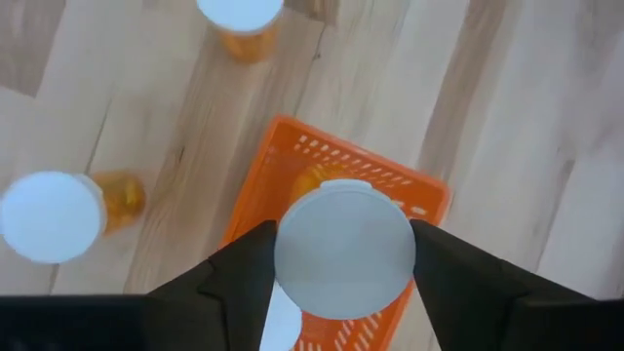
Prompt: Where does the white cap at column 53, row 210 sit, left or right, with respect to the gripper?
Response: left

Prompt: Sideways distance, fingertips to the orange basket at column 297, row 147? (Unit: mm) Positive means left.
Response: 20

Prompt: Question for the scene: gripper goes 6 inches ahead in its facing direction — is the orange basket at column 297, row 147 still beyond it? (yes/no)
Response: no

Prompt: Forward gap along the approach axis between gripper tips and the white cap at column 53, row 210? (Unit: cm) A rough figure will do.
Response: 4

